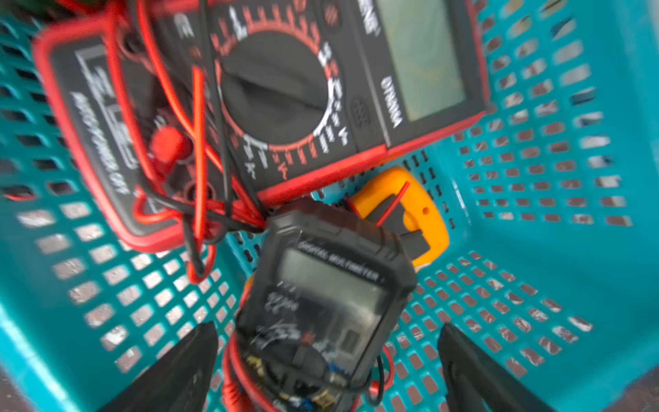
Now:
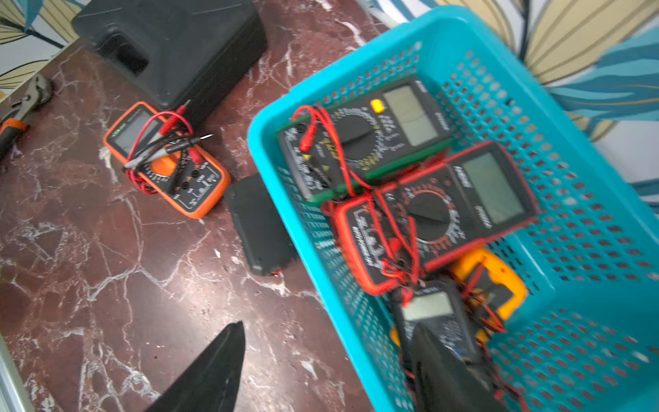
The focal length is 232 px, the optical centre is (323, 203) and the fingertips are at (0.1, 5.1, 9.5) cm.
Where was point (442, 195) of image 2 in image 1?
[316, 42]
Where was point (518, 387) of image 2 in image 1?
[397, 367]
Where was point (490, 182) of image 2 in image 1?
[417, 24]
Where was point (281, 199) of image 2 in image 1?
out of view
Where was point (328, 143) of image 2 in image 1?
out of view
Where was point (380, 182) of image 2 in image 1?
out of view
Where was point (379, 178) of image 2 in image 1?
out of view
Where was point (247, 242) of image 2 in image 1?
out of view
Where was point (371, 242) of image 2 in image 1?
[126, 138]
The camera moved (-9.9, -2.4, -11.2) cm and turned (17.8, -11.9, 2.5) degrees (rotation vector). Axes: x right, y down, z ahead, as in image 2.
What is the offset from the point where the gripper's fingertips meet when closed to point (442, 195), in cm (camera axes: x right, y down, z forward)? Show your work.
Same point in image 1: (316, 42)
Lens distortion: small
Corrected for the turn = (316, 42) rotated by (-17.8, 11.9, -2.5) degrees = (358, 131)
Shift in x = 358 - 442 = -84 px
Pixels from centre = 358 - 323 = 35 px
Depth = (focal length * move right - pixels from centre * move ahead) / shift = (232 * (-9.9) - 35 * (-11.2)) / (-84) = (-2296.8 - (-392)) / (-84) = -1904.8 / (-84) = 22.7 cm
Right of the camera = (x - centre x) * depth / focal length = (442 - 323) * 22.7 / 232 = 11.6 cm
Down from the camera = (y - centre y) * depth / focal length = (195 - 203) * 22.7 / 232 = -0.8 cm
From the fingertips = (right, down, depth) - fingertips = (11.6, -0.8, 22.7) - (0.1, 5.1, 9.5) = (11.5, -5.9, 13.2) cm
Between the fingers? no
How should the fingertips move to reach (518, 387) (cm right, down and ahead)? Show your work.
Same point in image 1: (397, 367)
Lens distortion: small
Corrected for the turn = (397, 367) rotated by (-17.8, 11.9, -2.5) degrees = (512, 541)
Shift in y = 541 - 387 = 154 px
Pixels from centre = 541 - 203 = 338 px
Depth = (focal length * move down - pixels from centre * move ahead) / shift = (232 * (-2.4) - 338 * (-11.2)) / 154 = (-556.8 - (-3785.6)) / 154 = 3228.8 / 154 = 21.0 cm
Right of the camera ~ 17.7 cm
Down from the camera ~ 15.6 cm
From the fingertips = (right, down, depth) - fingertips = (17.7, 15.6, 21.0) - (0.1, 5.1, 9.5) = (17.6, 10.5, 11.5) cm
Between the fingers? no
